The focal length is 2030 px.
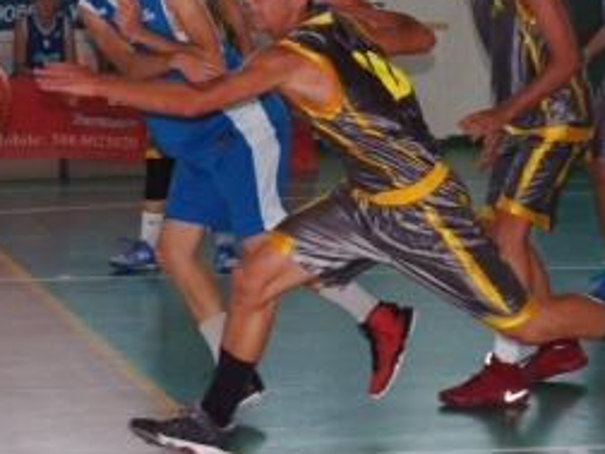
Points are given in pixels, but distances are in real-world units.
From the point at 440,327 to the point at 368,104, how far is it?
3.37m

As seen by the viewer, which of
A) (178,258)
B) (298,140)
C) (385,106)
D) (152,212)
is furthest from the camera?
(298,140)

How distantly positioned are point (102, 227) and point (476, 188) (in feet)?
12.2

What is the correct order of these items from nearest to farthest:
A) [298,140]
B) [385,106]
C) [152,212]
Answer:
[385,106]
[152,212]
[298,140]

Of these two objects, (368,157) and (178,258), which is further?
(178,258)

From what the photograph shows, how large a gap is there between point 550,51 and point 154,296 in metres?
3.63

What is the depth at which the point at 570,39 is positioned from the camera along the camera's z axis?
7.94 metres

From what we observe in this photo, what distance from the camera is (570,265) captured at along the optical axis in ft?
40.1

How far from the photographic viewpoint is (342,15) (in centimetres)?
693

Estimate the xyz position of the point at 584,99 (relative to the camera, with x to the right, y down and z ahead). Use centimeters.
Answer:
(117, -53, 841)

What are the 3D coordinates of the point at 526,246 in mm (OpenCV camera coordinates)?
(933, 80, 8473)

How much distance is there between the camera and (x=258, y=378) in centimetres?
785

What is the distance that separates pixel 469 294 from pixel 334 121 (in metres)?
0.76

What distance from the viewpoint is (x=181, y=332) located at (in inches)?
385

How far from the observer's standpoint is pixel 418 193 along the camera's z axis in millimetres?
6901

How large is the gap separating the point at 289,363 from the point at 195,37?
1.64 m

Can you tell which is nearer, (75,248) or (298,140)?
(75,248)

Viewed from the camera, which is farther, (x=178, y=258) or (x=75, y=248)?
(x=75, y=248)

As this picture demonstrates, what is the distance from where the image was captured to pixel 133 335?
9684 millimetres

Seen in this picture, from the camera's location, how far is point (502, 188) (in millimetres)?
8372

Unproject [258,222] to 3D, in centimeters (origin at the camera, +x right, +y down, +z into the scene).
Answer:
(-18, -2, 820)

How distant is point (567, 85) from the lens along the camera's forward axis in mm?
8334

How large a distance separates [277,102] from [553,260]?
432 cm
